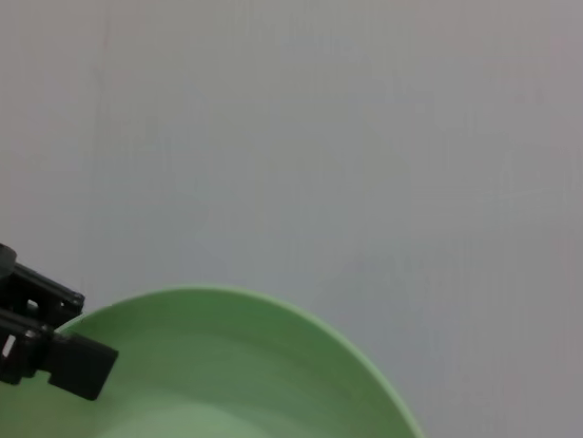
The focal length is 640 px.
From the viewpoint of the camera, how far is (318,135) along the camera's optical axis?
0.510 meters

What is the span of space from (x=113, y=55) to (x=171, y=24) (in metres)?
0.067

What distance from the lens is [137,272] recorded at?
560 mm

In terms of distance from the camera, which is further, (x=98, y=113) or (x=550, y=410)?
(x=98, y=113)

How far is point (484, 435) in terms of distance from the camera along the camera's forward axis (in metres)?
0.439

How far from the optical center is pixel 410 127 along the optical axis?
1.582ft

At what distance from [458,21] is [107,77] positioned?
0.322 meters

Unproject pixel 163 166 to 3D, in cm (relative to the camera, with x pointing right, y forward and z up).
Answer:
(-11.3, 56.5, 4.7)

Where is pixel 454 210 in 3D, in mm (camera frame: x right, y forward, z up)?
(118, 463, 6)

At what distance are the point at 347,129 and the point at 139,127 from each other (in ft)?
0.653

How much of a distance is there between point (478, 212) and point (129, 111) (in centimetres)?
32.5

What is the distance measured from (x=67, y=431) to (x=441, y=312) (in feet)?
0.888

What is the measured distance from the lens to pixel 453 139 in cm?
46.8

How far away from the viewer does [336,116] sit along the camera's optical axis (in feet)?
1.661

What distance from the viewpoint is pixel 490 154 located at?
0.457m

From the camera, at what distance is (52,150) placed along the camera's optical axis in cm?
61.5

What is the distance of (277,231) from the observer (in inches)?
20.27

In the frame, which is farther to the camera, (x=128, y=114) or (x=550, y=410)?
(x=128, y=114)

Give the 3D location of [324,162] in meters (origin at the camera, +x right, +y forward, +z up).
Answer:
(0.026, 0.506, 0.045)

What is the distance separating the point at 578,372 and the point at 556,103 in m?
0.181

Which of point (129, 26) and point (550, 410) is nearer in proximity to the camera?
point (550, 410)
